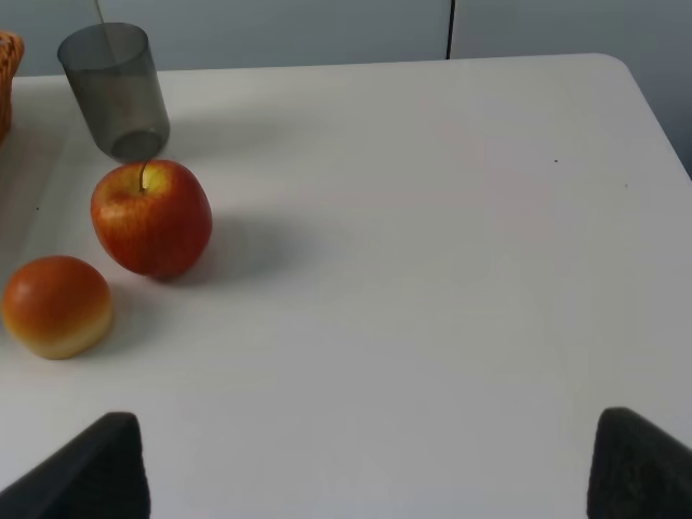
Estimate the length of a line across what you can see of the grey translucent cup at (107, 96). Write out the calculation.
Real span ≈ 6.4 cm
Endpoints: (79, 106), (157, 79)
Span in the image = √((157 − 79)² + (106 − 79)²) = 83 px
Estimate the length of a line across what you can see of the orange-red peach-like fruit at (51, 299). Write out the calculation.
Real span ≈ 6.6 cm
Endpoints: (20, 268), (95, 344)
Span in the image = √((95 − 20)² + (344 − 268)²) = 107 px
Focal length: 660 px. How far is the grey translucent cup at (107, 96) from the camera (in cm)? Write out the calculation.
Distance = focal length × real span / span in the image = 660 × 6.4 / 83 = 50.9 cm
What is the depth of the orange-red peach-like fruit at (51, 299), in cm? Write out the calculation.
Distance = focal length × real span / span in the image = 660 × 6.6 / 107 = 40.7 cm
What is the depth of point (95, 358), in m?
0.428
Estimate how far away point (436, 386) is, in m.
0.413
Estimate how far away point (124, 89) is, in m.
0.514
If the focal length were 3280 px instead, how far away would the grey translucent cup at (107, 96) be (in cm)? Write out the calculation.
Distance = focal length × real span / span in the image = 3280 × 6.4 / 83 = 252.9 cm
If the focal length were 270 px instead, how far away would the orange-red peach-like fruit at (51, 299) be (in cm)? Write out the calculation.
Distance = focal length × real span / span in the image = 270 × 6.6 / 107 = 16.7 cm
